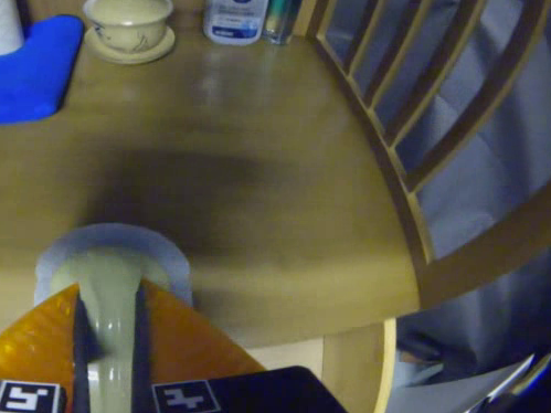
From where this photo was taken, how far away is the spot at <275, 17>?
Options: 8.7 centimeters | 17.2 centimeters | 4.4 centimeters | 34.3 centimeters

34.3 centimeters

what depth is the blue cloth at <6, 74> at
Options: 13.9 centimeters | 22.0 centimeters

22.0 centimeters

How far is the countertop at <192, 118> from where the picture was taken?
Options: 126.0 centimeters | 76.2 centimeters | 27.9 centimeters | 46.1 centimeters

27.9 centimeters

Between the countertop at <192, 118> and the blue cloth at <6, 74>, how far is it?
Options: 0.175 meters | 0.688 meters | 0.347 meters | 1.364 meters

0.175 meters

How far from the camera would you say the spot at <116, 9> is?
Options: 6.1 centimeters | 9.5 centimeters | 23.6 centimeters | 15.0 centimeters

23.6 centimeters

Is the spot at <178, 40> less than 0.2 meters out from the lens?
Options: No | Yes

No

